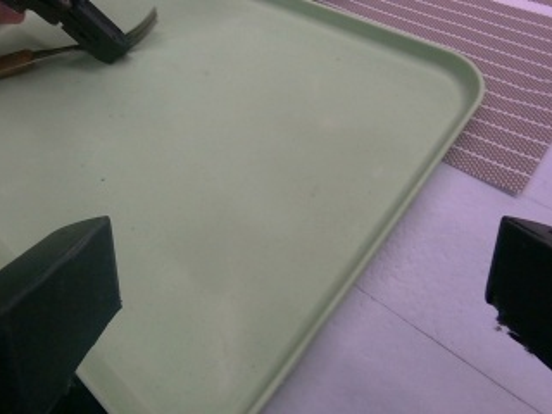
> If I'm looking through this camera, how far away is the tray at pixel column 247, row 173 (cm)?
approx. 21.8 centimeters
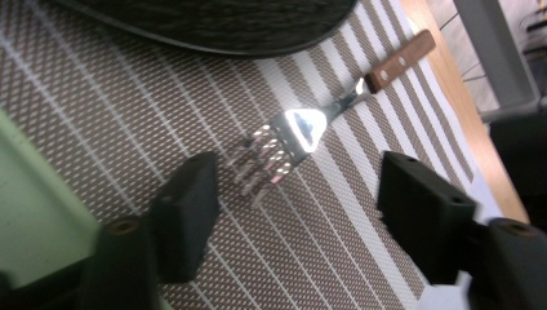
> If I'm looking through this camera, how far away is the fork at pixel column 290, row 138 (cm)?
approx. 13.0 centimeters
